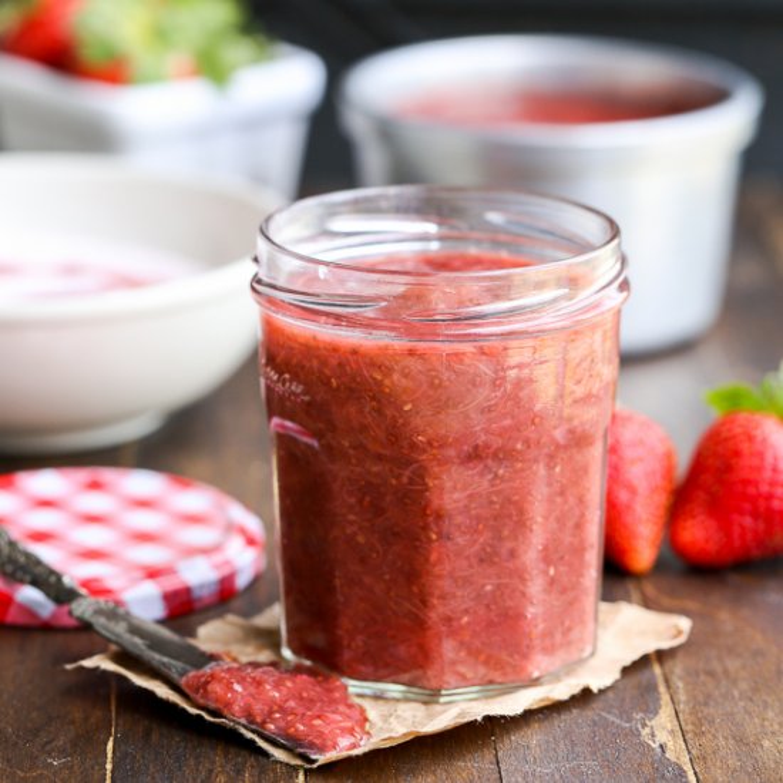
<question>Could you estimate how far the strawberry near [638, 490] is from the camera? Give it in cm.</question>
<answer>~58.6 cm</answer>
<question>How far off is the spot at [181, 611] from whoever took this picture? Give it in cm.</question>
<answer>~57.7 cm</answer>
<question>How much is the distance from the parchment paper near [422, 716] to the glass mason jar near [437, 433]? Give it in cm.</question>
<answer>~6.4 cm</answer>
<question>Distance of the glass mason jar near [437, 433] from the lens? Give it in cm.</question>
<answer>~50.6 cm</answer>
